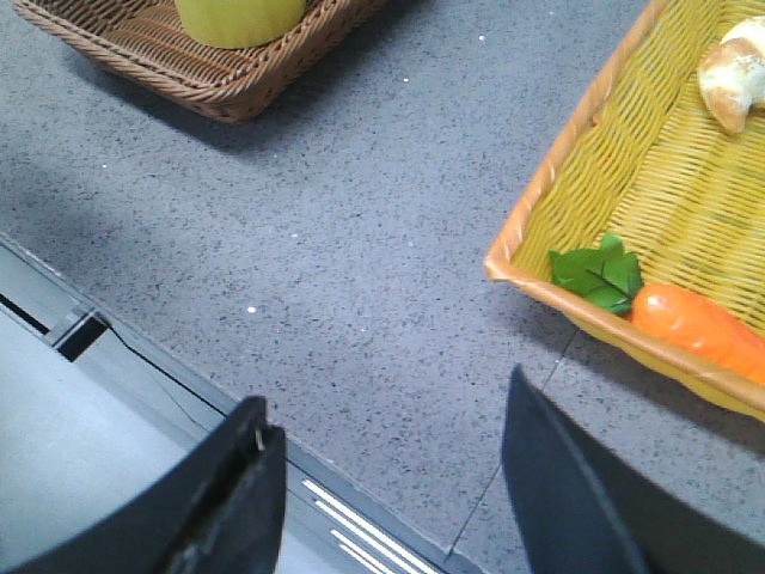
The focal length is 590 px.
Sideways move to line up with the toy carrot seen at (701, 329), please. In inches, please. 6.3 right
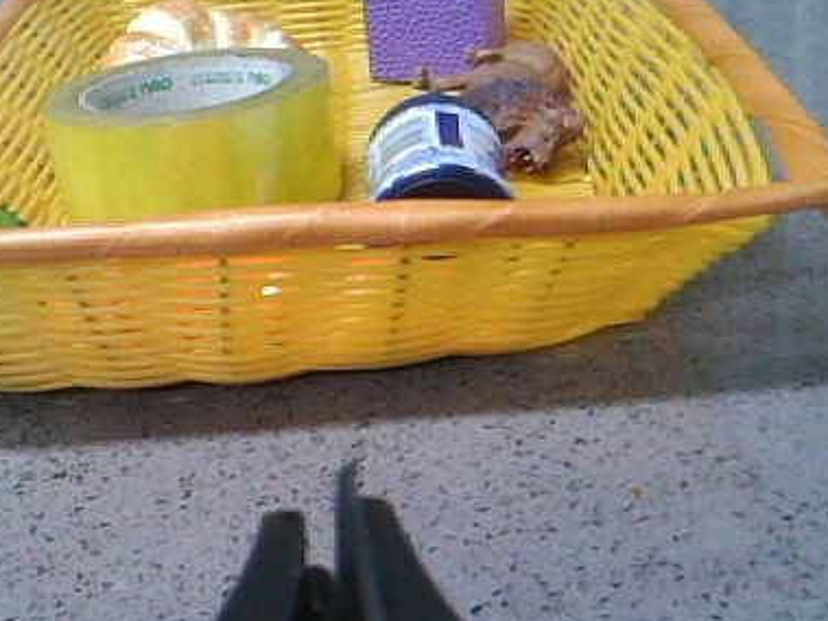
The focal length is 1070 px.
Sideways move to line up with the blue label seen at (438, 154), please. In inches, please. 1.3 right
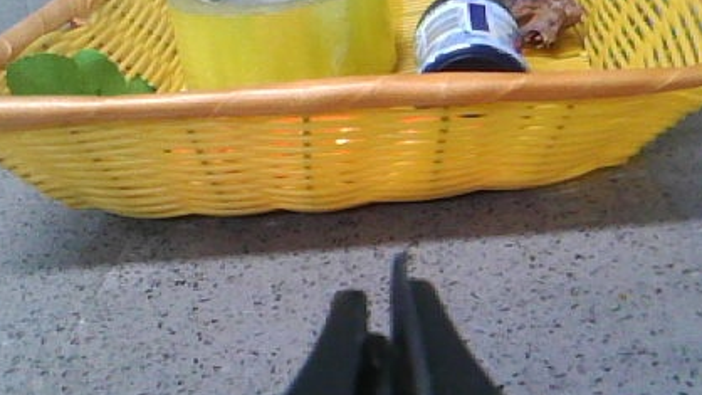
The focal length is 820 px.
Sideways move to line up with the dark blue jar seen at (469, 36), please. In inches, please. 1.3 right
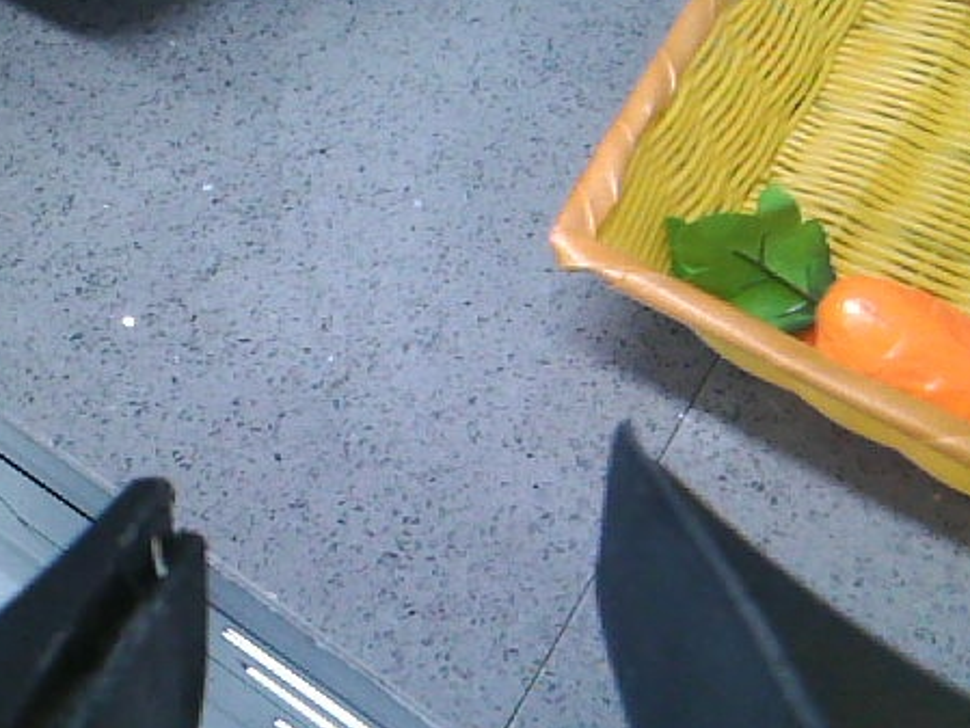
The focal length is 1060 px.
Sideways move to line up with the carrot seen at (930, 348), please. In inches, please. 6.1 right
